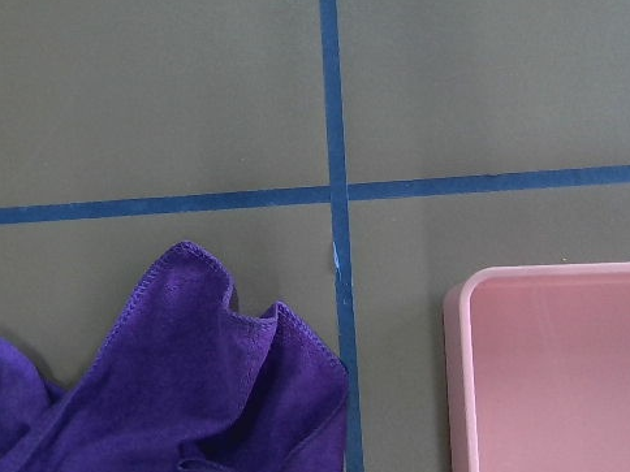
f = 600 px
Q1. Not the pixel distance, the real one: how far is the point at 609,372 from the point at 491,117, in cm?
A1. distance from the point at 609,372 to the point at 491,117 is roughly 16.0 centimeters

Q2. Estimate how far from the lens the purple cloth @ 165,438 is. Use cm.
A2. The camera sees the purple cloth @ 165,438 at a depth of 33.1 centimeters.

Q3. Distance between the point at 67,281 and the point at 185,194 please
Use cm.
A3. distance from the point at 67,281 to the point at 185,194 is roughly 9.0 centimeters

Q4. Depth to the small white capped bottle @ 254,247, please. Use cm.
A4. I can't find the small white capped bottle in this picture.

